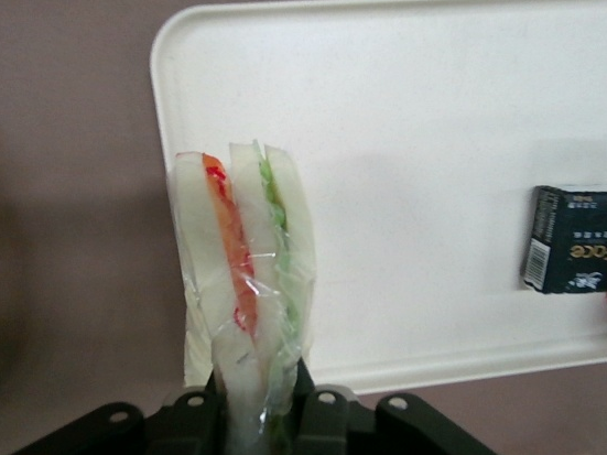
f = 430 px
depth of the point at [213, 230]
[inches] 5.7 in
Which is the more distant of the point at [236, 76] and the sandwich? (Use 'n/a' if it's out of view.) The point at [236, 76]
